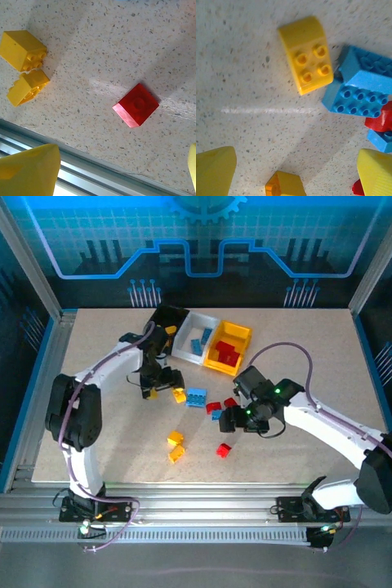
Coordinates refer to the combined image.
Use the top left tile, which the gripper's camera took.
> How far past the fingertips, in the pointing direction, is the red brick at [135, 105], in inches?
About 3.5 in, forward only.
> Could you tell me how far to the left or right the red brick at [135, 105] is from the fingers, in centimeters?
1.3 cm right.
